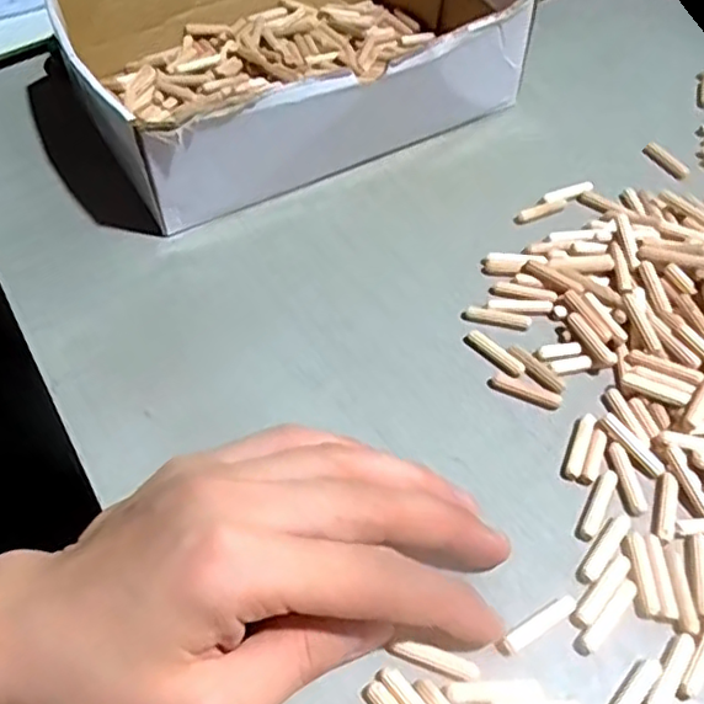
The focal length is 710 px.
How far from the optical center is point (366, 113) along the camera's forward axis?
1.179ft

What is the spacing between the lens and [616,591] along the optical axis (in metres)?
0.247

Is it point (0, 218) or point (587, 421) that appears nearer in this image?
point (587, 421)

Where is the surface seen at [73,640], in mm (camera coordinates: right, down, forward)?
(-80, 82, 203)

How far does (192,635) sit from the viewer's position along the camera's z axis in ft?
0.644

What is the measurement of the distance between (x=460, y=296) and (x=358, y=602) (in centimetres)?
16.9

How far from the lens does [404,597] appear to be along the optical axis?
213mm

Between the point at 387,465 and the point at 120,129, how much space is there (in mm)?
197

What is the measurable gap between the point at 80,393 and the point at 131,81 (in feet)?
0.724

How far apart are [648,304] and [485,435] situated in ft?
0.313

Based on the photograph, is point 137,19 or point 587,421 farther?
point 137,19

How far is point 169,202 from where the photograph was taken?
342 mm

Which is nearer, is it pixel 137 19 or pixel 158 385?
pixel 158 385

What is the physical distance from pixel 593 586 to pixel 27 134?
37.7 cm

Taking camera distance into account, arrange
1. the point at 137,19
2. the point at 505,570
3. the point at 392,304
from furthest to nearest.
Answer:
the point at 137,19
the point at 392,304
the point at 505,570

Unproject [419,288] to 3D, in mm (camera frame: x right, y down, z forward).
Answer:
(32, -30, 339)

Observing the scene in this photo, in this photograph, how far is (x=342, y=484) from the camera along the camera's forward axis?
0.767 ft

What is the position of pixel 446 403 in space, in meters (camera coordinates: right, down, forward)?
(0.039, 0.021, 0.300)

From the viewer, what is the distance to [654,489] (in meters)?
0.273

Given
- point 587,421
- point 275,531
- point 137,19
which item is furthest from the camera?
point 137,19

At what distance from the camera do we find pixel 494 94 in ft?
1.360

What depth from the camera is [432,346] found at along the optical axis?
318mm
